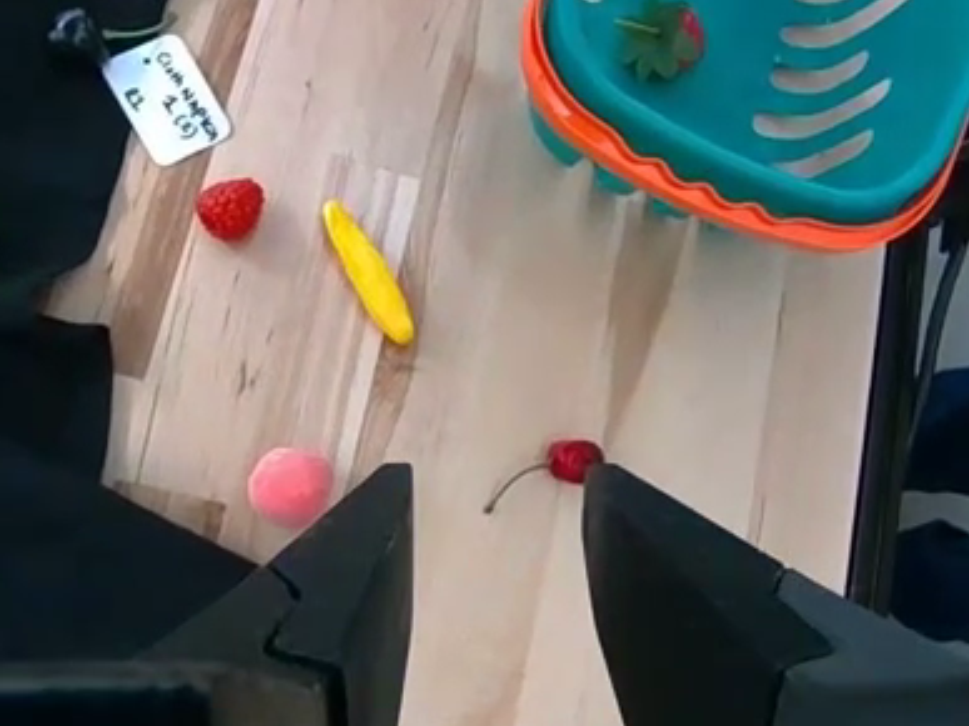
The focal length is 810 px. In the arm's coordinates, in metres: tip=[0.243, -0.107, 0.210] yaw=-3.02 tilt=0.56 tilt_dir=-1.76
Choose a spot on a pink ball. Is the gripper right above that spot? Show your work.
Pink ball: at (291, 479)
Where the gripper would land: (362, 514)
Error right in the image ≈ -0.029 m
Error up in the image ≈ 0.013 m
Image right, in the arm's axes = (cos(yaw), sin(yaw)) = (cos(-3.02), sin(-3.02)) = (-0.993, -0.121)
Image up, in the arm's axes = (-sin(yaw), cos(yaw)) = (0.121, -0.993)
Move = error right * image right + error up * image up = -0.029 * (-0.993, -0.121) + 0.013 * (0.121, -0.993) = (0.030, -0.009) m
Goal = tip + move = (0.243, -0.107) + (0.030, -0.009) = (0.273, -0.116) m
Distance to move = sqrt(0.030^2 + (-0.009)^2) = 0.031 m
Lined up (within 0.02 m)? 0.031 >= 0.02, so no
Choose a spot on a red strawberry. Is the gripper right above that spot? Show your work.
Red strawberry: at (229, 204)
Where the gripper would land: (362, 514)
Error right in the image ≈ -0.057 m
Error up in the image ≈ 0.122 m
Image right, in the arm's axes = (cos(yaw), sin(yaw)) = (cos(-3.02), sin(-3.02)) = (-0.993, -0.121)
Image up, in the arm's axes = (-sin(yaw), cos(yaw)) = (0.121, -0.993)
Move = error right * image right + error up * image up = -0.057 * (-0.993, -0.121) + 0.122 * (0.121, -0.993) = (0.071, -0.114) m
Goal = tip + move = (0.243, -0.107) + (0.071, -0.114) = (0.314, -0.221) m
Distance to move = sqrt(0.071^2 + (-0.114)^2) = 0.134 m
Lined up (within 0.02 m)? 0.134 >= 0.02, so no
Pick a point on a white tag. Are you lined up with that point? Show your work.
White tag: at (151, 73)
Where the gripper would land: (362, 514)
Error right in the image ≈ -0.092 m
Error up in the image ≈ 0.181 m
Image right, in the arm's axes = (cos(yaw), sin(yaw)) = (cos(-3.02), sin(-3.02)) = (-0.993, -0.121)
Image up, in the arm's axes = (-sin(yaw), cos(yaw)) = (0.121, -0.993)
Move = error right * image right + error up * image up = -0.092 * (-0.993, -0.121) + 0.181 * (0.121, -0.993) = (0.113, -0.169) m
Goal = tip + move = (0.243, -0.107) + (0.113, -0.169) = (0.356, -0.276) m
Distance to move = sqrt(0.113^2 + (-0.169)^2) = 0.203 m
Lined up (within 0.02 m)? 0.203 >= 0.02, so no
